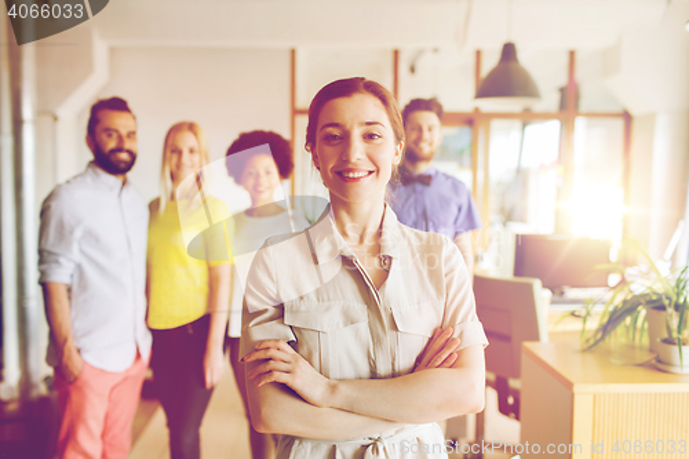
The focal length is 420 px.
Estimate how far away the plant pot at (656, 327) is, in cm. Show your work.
Opposite edges: (651, 308), (655, 352)
Actual size ≈ 13.8 cm
Size in the image = √((655 - 651)² + (352 - 308)²) = 44 px
Distance = focal length × actual size / size in the image = 420 × 13.8 / 44 = 131.7 cm
